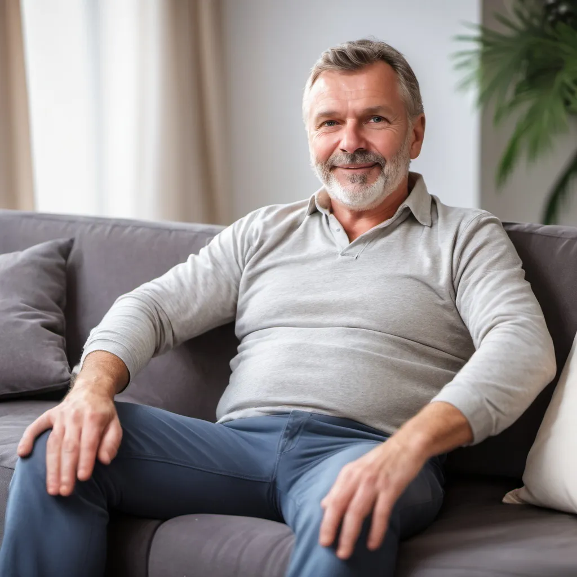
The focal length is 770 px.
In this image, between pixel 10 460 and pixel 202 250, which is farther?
pixel 202 250

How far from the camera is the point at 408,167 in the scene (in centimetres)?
163

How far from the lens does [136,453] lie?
1244mm

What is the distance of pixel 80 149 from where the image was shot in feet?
10.4

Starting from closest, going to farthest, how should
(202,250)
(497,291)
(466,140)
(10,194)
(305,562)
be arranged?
(305,562)
(497,291)
(202,250)
(10,194)
(466,140)

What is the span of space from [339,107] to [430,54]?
2.06 meters

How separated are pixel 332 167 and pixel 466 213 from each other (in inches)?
11.7

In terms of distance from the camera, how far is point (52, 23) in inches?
118

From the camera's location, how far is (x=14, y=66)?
9.18ft

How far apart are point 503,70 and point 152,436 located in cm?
281

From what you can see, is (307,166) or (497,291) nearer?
(497,291)

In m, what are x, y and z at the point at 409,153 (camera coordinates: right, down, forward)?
(0.26, -0.29, 1.64)

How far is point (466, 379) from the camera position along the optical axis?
3.86 ft

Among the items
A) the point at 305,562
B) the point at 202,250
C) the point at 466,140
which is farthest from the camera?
the point at 466,140

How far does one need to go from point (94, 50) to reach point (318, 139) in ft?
6.36

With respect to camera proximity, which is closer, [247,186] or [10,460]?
[10,460]

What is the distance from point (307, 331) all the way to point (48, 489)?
0.55m

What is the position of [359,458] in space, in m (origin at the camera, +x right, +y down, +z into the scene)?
(0.10, 0.24, 1.10)

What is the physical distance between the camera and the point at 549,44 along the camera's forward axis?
3.45m

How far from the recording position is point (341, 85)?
158 cm

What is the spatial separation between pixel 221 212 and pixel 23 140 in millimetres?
1151

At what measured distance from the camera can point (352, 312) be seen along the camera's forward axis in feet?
4.73

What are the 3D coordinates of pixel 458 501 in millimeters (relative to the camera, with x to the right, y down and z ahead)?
(303, 379, 1378)
